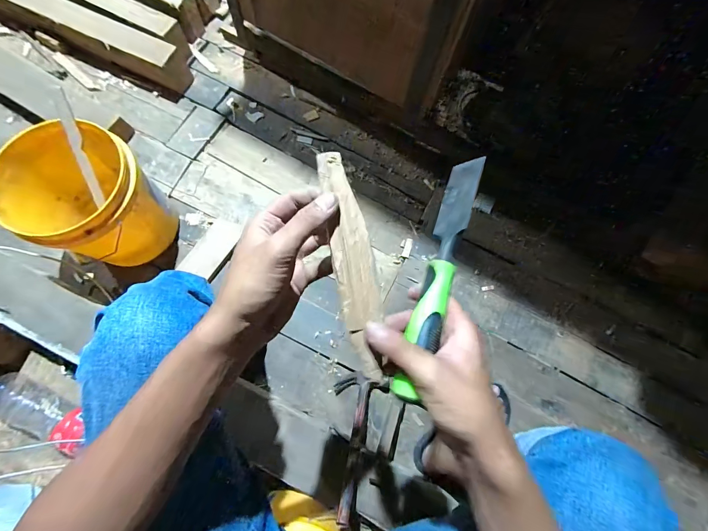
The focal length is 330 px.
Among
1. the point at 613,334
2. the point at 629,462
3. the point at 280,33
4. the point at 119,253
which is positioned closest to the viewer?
the point at 629,462

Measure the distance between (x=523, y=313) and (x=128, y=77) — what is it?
1.316m

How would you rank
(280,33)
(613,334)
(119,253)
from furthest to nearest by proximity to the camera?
1. (280,33)
2. (613,334)
3. (119,253)

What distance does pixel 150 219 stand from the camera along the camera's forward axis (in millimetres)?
764

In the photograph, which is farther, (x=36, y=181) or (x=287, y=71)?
(x=287, y=71)

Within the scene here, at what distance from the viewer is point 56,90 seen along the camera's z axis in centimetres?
64.9

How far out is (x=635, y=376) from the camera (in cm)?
78.8

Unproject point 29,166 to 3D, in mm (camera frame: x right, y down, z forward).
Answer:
(-686, -210, 706)

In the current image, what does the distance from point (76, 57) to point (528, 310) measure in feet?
4.932

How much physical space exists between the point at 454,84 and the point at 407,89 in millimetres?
129

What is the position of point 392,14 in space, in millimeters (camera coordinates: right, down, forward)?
(101, -647, 860)

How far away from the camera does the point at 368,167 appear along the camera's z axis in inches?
38.92

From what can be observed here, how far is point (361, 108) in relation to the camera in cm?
99.2

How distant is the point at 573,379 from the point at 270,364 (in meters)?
0.755

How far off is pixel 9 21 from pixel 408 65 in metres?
1.208

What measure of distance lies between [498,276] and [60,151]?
1.091m

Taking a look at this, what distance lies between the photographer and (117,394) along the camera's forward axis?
1.015 ft

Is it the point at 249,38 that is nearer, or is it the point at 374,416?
the point at 374,416

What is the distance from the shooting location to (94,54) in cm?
99.2

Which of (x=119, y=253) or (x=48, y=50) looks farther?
(x=48, y=50)

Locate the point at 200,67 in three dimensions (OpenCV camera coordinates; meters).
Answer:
(-0.463, -0.596, 1.004)

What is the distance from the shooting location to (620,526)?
296mm

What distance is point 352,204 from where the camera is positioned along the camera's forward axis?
0.277 metres
